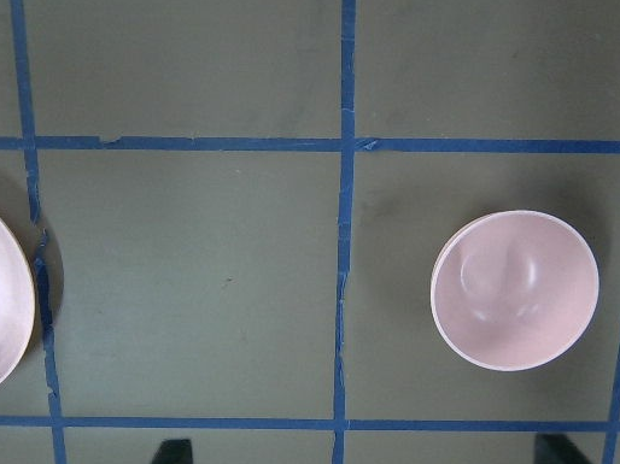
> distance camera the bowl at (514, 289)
0.445 meters
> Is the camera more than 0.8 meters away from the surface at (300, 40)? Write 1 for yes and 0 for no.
0
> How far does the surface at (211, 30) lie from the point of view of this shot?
0.413 meters
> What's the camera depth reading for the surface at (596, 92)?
0.418 meters
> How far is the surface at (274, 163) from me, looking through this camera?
0.431 meters
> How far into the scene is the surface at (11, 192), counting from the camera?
0.437 meters
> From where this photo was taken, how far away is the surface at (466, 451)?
0.477 meters
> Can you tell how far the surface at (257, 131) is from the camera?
0.426 meters
